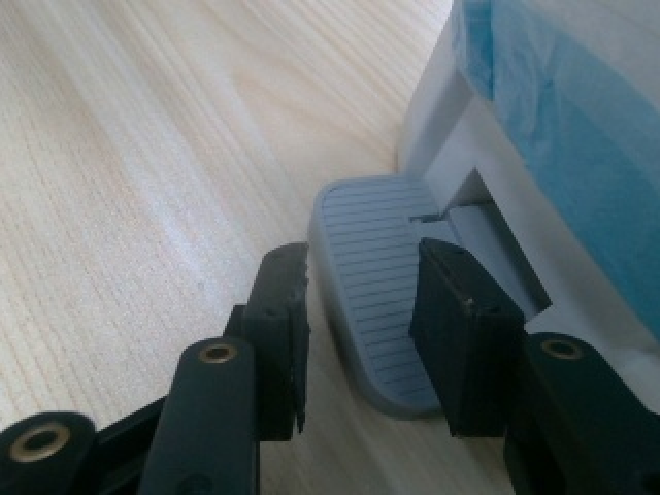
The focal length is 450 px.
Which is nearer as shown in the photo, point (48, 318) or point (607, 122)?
point (607, 122)

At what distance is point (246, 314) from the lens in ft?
0.229

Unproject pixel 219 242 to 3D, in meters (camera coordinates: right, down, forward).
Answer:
(-0.031, -0.001, 0.125)

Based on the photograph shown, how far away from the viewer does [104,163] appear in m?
0.129

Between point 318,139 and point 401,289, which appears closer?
point 401,289

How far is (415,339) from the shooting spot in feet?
0.351

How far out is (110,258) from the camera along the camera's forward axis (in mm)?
114

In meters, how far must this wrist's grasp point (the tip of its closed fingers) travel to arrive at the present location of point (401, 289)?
0.014

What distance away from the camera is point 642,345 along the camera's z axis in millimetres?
82

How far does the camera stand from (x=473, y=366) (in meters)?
0.070

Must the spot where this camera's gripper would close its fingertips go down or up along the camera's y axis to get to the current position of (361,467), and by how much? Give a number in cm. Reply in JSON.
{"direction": "down", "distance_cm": 4.4}

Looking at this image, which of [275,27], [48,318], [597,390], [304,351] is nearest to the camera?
[597,390]

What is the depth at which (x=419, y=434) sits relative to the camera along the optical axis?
111mm

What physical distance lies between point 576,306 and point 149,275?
101 millimetres

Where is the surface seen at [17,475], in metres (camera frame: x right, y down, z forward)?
(-0.034, 0.025, 0.048)

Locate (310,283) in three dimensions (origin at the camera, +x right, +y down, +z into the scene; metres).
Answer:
(-0.006, 0.010, 0.127)

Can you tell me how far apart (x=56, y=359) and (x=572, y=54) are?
0.377ft

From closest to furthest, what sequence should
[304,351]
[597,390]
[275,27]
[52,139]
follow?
[597,390] < [304,351] < [52,139] < [275,27]

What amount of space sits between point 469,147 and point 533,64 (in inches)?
1.76

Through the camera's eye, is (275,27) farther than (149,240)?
Yes

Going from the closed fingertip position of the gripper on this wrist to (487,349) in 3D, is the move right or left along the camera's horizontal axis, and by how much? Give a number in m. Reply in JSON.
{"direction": "right", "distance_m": 0.018}

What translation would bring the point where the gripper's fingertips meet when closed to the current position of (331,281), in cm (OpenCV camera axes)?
(-0.6, 0.2, 0.4)

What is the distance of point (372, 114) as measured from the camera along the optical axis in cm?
17.4

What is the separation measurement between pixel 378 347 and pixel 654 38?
7.8 cm

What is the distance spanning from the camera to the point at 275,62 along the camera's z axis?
17.6 centimetres

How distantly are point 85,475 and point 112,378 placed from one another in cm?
5.2

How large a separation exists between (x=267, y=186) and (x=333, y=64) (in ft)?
0.246
